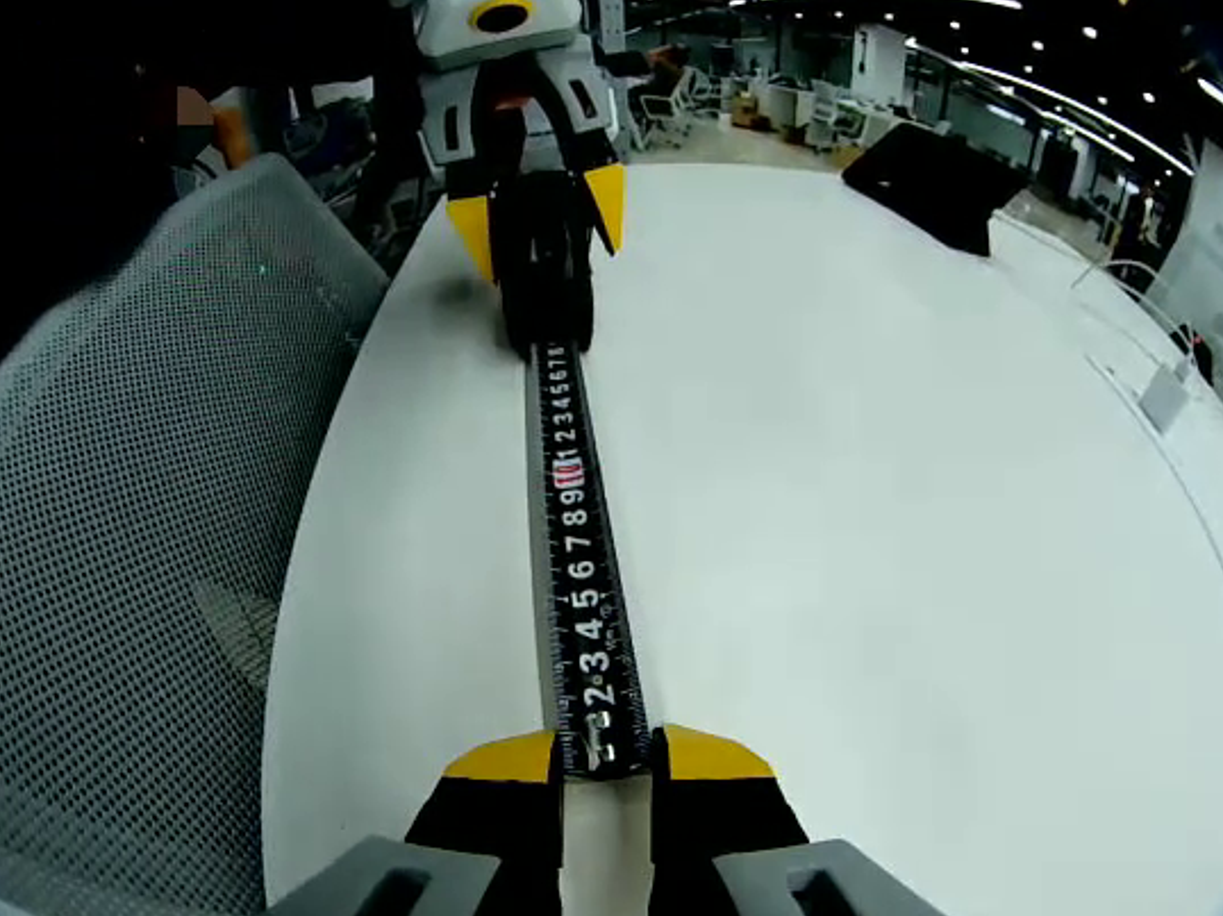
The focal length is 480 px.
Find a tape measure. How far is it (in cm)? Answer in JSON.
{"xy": [592, 655], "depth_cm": 13.1}
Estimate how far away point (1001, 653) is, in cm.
12.3
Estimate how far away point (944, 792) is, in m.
0.100
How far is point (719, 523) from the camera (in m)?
0.164
